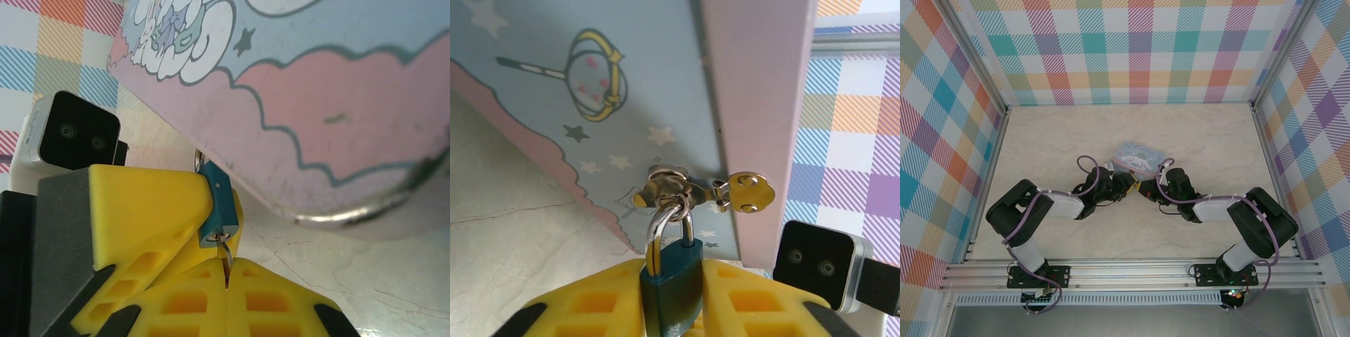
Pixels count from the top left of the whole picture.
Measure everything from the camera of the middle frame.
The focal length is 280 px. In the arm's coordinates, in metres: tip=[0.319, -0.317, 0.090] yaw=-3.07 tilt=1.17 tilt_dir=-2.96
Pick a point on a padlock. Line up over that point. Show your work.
Padlock: pixel (675, 271)
Going straight down, the gripper lands at: (524, 230)
Gap right in the picture ≈ -0.009 m (measured in the arm's xy plane; from this camera angle, the point appears right of the landing spot)
Gap up in the picture ≈ 0.011 m (measured in the arm's xy plane; from this camera angle, the point appears below the landing spot)
Picture right, in the arm's axes = (cos(yaw), sin(yaw)) = (cos(-3.07), sin(-3.07)) = (-0.997, -0.072)
Picture up, in the arm's axes = (-sin(yaw), cos(yaw)) = (0.072, -0.997)
Move = gap right * picture right + gap up * picture up = -0.009 * (-0.997, -0.072) + 0.011 * (0.072, -0.997) = (0.010, -0.010) m
Target = tip + move = (0.319, -0.317) + (0.010, -0.010) = (0.329, -0.327) m
Length of the move = sqrt(0.010^2 + (-0.010)^2) = 0.014 m
Lined up to begin with (within 0.02 m)? 0.014 < 0.02, so yes
